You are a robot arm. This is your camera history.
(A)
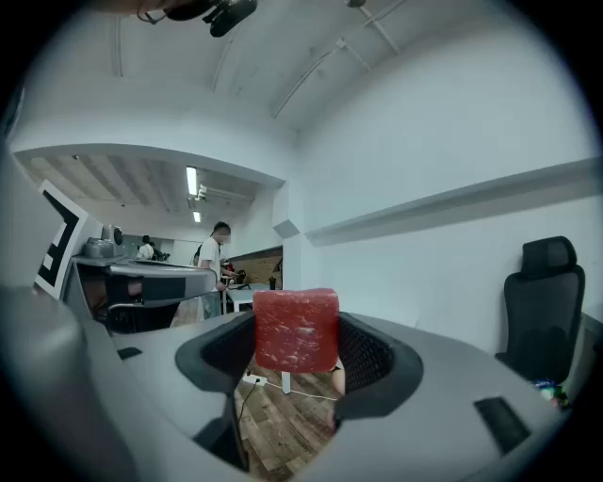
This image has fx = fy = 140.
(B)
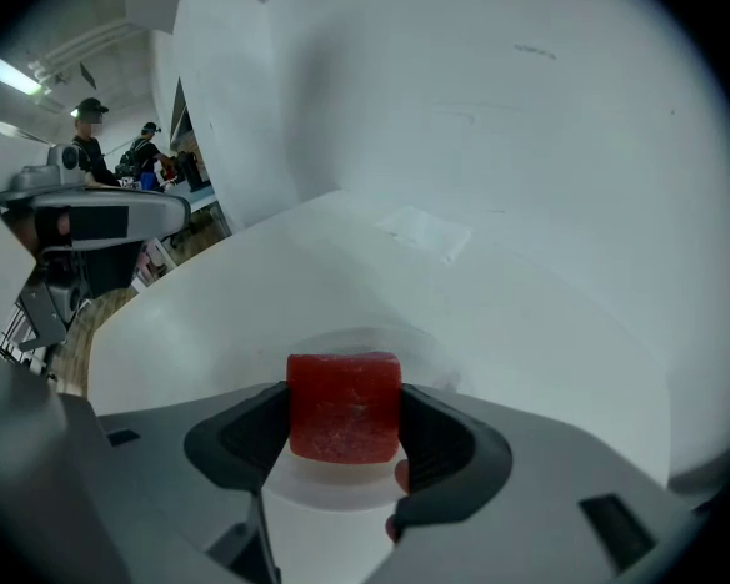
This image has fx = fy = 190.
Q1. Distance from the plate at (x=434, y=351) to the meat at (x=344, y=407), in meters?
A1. 0.11 m

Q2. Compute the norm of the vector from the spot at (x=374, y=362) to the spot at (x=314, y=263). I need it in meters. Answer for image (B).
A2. 0.18 m

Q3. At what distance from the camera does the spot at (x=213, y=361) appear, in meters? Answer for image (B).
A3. 0.14 m

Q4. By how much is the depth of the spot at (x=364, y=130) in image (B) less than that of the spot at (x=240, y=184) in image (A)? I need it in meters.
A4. 3.08 m

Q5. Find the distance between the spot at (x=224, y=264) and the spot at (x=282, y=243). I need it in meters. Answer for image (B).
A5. 0.10 m

